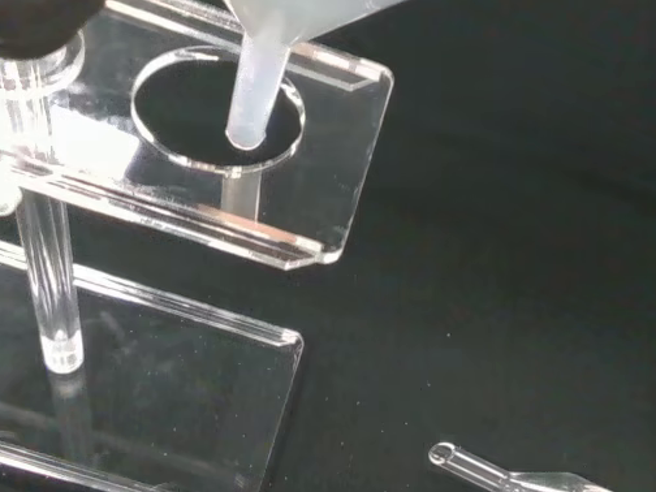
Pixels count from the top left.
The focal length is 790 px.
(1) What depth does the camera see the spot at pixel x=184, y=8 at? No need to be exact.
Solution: The spot at pixel x=184, y=8 sits about 9in away.
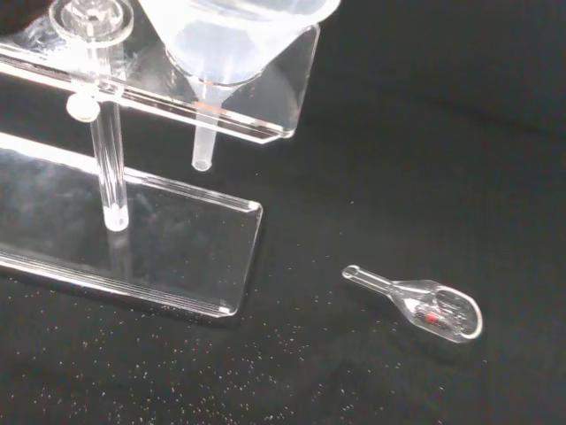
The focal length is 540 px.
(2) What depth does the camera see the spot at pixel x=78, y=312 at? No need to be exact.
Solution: The spot at pixel x=78, y=312 sits about 14in away.
